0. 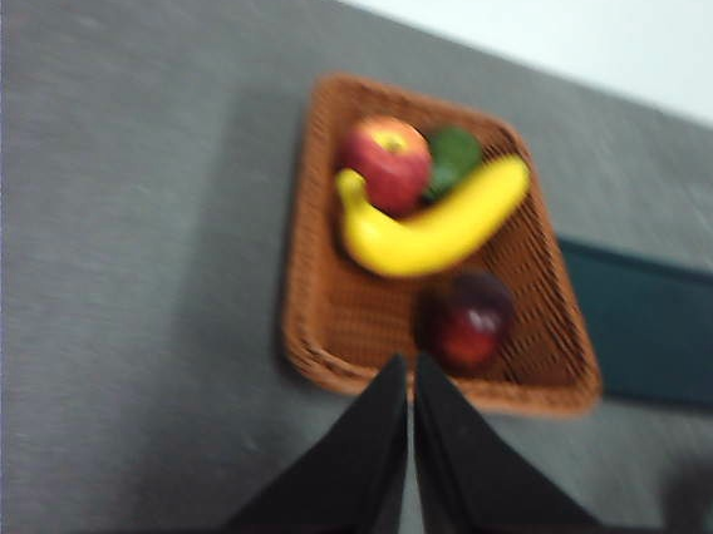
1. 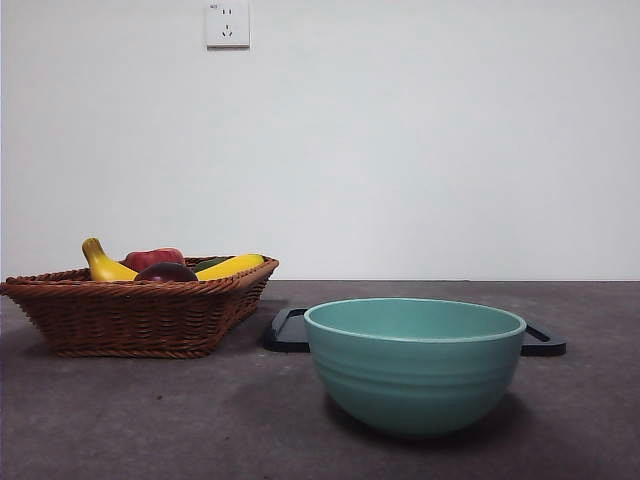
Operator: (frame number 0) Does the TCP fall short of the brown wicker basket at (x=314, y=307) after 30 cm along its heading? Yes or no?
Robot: no
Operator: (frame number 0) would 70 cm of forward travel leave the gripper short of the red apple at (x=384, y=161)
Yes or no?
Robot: no
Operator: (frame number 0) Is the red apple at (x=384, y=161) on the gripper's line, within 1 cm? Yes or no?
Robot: no
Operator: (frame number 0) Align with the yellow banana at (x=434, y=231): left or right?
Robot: right
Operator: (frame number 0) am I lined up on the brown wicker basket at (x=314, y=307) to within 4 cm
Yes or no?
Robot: no
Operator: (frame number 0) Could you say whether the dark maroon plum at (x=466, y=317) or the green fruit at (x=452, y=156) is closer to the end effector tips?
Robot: the dark maroon plum
